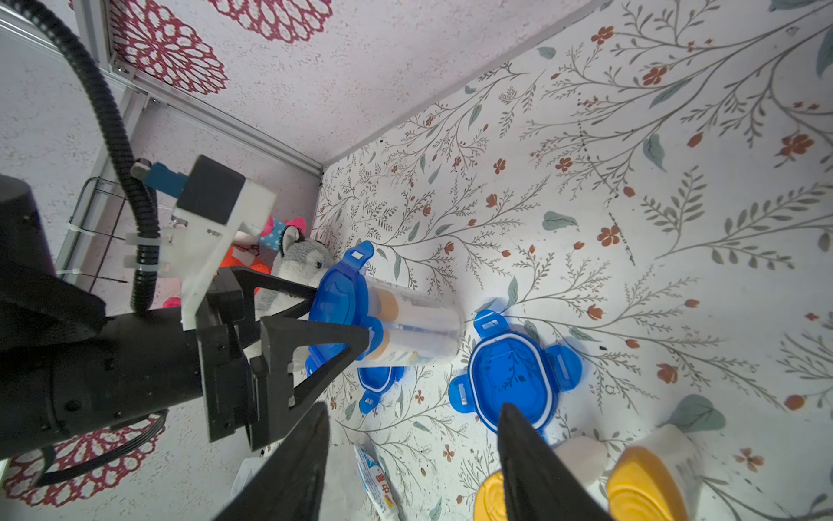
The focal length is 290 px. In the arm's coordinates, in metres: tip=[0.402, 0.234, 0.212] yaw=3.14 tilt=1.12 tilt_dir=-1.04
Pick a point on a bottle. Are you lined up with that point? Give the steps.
Bottle: at (655, 482)
Spot straight below the gripper: (605, 409)
Offset right in the image ≈ 0.044 m
Offset up in the image ≈ -0.020 m
Image right, in the arm's axes = (cos(yaw), sin(yaw)) = (cos(3.14), sin(3.14)) = (-1.000, 0.002)
Image up, in the arm's axes = (-sin(yaw), cos(yaw)) = (-0.002, -1.000)
Move = offset right * image right + offset up * image up = 0.044 * (-1.000, 0.002) + (-0.020) * (-0.002, -1.000) = (-0.044, 0.020) m
Target = tip + move = (0.402, 0.234) + (-0.044, 0.020) = (0.358, 0.254) m
Length of the move = sqrt((-0.044)^2 + 0.020^2) = 0.048 m
Lined up (within 0.02 m)? 0.048 >= 0.02, so no
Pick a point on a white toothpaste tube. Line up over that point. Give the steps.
White toothpaste tube: at (374, 480)
Spot straight below the gripper: (605, 409)
Offset right in the image ≈ -0.262 m
Offset up in the image ≈ -0.078 m
Image right, in the arm's axes = (cos(yaw), sin(yaw)) = (cos(3.14), sin(3.14)) = (-1.000, 0.002)
Image up, in the arm's axes = (-sin(yaw), cos(yaw)) = (-0.002, -1.000)
Move = offset right * image right + offset up * image up = -0.262 * (-1.000, 0.002) + (-0.078) * (-0.002, -1.000) = (0.262, 0.077) m
Target = tip + move = (0.402, 0.234) + (0.262, 0.077) = (0.664, 0.311) m
Length of the move = sqrt(0.262^2 + 0.077^2) = 0.273 m
Lined up before the move (within 0.02 m)? 0.273 >= 0.02, so no
